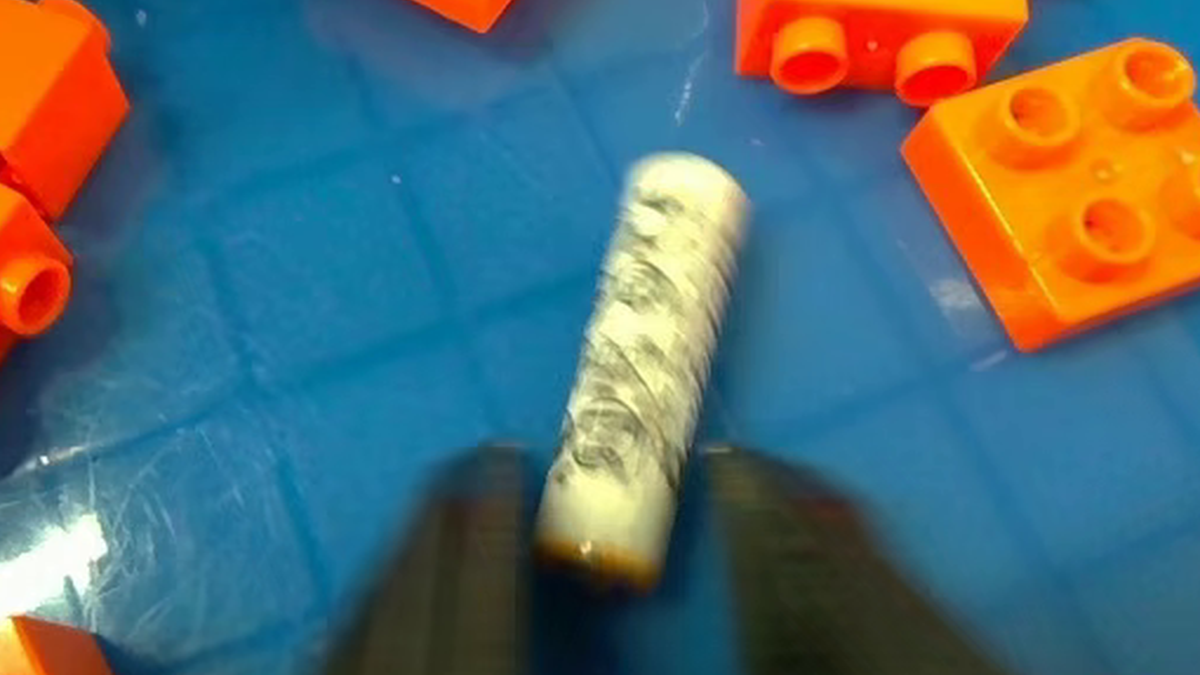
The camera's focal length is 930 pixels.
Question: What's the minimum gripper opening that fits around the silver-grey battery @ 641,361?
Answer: 1.4 centimeters.

